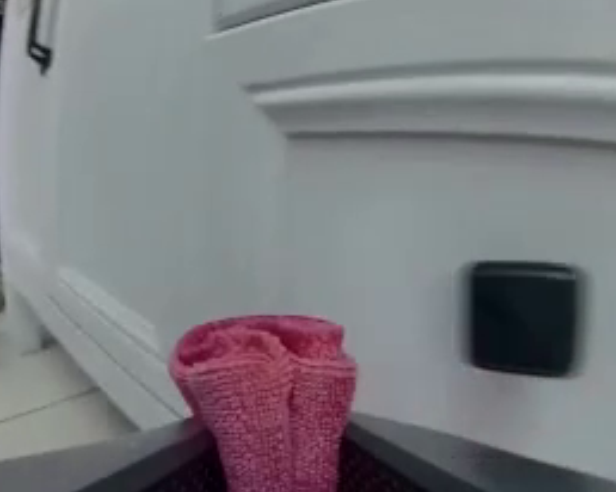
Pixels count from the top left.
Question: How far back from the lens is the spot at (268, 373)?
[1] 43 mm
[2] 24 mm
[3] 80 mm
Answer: [3] 80 mm

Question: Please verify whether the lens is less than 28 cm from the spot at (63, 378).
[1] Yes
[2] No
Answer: [2] No

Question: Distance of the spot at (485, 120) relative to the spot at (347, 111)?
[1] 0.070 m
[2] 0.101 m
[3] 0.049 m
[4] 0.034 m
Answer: [3] 0.049 m

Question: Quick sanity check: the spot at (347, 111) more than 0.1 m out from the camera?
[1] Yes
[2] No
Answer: [1] Yes

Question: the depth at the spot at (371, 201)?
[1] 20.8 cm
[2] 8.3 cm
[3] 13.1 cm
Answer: [3] 13.1 cm

